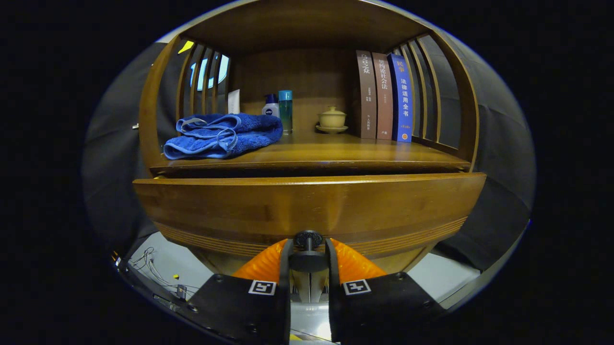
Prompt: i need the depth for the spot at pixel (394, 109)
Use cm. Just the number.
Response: 29

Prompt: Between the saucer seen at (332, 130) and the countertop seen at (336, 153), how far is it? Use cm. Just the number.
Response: 22

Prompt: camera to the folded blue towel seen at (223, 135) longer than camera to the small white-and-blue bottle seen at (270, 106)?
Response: No.

